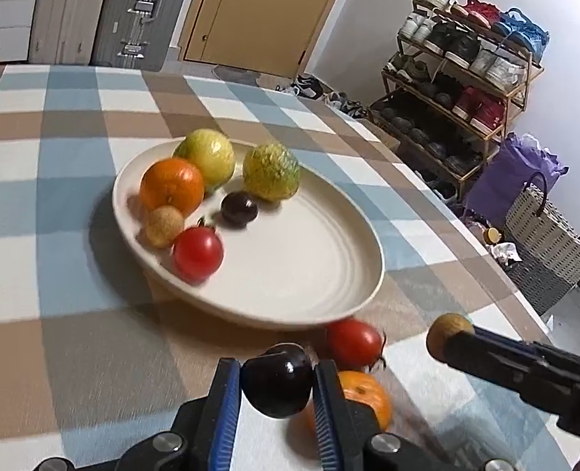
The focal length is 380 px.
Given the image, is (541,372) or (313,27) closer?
(541,372)

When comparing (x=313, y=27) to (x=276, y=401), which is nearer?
(x=276, y=401)

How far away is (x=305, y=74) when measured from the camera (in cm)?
277.4

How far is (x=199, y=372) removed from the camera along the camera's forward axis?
0.180 meters

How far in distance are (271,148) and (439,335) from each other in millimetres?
198

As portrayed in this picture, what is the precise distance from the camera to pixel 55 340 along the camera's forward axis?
158 mm

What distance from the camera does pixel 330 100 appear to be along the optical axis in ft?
7.113

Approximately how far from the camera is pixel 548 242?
972 millimetres

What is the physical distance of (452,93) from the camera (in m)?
1.625

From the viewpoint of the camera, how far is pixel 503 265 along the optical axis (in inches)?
34.73

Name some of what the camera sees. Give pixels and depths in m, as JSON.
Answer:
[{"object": "dark purple round plum", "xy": [277, 388], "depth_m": 0.111}]

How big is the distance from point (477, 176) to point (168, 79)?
59.89 inches

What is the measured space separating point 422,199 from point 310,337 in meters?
0.330

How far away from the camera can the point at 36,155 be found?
0.259m

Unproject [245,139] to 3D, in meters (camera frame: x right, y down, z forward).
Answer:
(-0.048, -0.108, 0.414)

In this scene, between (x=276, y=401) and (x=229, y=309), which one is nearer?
(x=276, y=401)

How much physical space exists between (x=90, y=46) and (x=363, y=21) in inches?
71.20

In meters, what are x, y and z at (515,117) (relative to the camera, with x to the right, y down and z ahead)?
(1.106, -0.603, 1.568)
